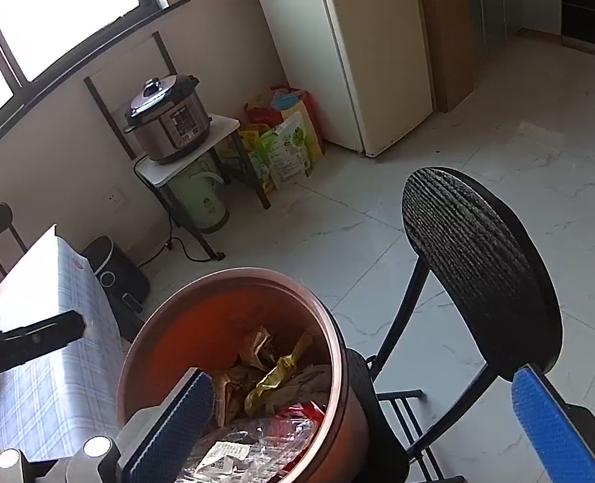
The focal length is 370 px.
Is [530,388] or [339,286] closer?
[530,388]

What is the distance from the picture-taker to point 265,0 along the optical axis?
1.327 m

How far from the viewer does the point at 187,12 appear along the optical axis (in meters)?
1.337

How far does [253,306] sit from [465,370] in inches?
28.98

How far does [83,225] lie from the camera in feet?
4.807

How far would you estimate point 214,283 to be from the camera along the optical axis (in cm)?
41.3

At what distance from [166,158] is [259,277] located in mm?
1040

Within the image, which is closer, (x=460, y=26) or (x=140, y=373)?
(x=140, y=373)

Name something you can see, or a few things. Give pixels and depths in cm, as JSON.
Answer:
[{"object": "black chair", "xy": [483, 278], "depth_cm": 27.7}]

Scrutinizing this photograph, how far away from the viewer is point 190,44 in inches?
56.07

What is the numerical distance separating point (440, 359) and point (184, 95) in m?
1.169

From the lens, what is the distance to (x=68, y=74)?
1.151m

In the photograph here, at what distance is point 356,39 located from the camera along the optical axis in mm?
1223

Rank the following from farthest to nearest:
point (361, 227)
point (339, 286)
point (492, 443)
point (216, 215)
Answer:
1. point (216, 215)
2. point (361, 227)
3. point (339, 286)
4. point (492, 443)

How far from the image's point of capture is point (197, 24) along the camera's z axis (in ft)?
4.574

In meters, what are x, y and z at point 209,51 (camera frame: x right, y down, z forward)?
(-0.427, -0.854, 1.490)

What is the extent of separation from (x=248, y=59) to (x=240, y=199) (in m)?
0.678

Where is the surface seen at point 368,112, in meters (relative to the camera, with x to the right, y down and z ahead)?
(0.277, -0.533, 1.431)
